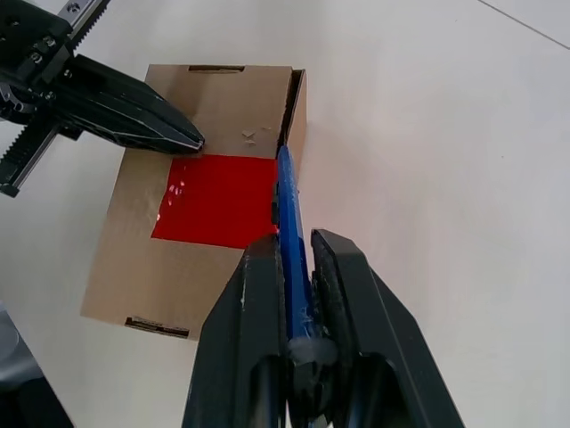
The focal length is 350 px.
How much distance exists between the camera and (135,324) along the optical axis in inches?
6.25

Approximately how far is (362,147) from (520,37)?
0.134m

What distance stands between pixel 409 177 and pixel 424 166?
1.3 centimetres

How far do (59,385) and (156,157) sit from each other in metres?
0.167

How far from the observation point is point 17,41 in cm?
13.9

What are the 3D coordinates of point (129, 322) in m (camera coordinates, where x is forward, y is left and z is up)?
(0.160, 0.067, -0.050)

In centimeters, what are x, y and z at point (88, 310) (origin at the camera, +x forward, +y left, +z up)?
(16.5, 8.9, -4.7)

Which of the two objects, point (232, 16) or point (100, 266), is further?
point (232, 16)

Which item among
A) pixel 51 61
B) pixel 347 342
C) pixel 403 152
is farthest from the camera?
pixel 403 152

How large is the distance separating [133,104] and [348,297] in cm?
14.2

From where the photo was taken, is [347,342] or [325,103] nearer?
[347,342]

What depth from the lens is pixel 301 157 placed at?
0.251 metres

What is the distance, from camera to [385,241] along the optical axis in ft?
0.741

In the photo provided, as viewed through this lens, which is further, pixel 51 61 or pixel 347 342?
pixel 51 61

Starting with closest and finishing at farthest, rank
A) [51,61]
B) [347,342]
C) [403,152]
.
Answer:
[347,342]
[51,61]
[403,152]

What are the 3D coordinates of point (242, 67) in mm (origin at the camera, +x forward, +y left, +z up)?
(192, 19, 78)

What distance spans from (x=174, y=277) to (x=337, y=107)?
0.553ft

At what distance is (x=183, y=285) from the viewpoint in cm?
15.8

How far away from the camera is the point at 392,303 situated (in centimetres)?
6.7

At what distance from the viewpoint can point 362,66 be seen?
0.260 metres

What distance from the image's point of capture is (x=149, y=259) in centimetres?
16.5

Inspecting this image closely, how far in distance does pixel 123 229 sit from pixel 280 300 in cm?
13.2

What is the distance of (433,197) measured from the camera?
227 millimetres
